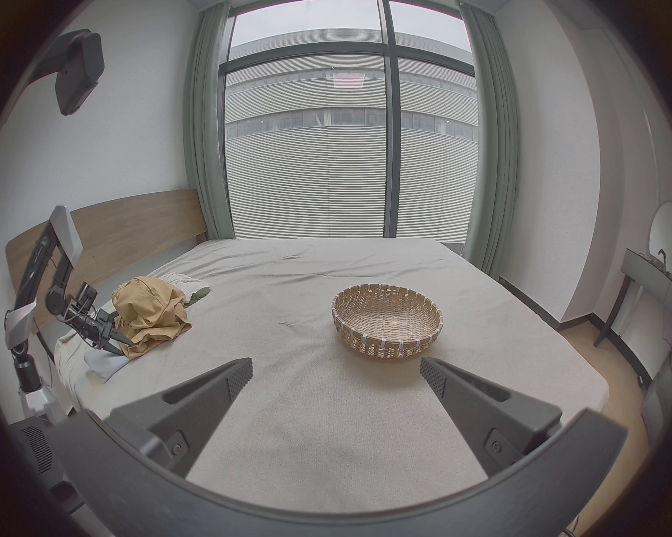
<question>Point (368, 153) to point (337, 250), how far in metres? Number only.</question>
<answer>0.863</answer>
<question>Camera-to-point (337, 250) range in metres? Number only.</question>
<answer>1.087</answer>
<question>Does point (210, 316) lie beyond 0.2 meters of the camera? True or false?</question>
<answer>true</answer>
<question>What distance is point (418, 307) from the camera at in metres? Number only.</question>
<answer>0.495</answer>
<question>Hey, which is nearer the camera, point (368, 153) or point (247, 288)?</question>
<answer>point (247, 288)</answer>
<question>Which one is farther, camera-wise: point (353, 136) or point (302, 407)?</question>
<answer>point (353, 136)</answer>
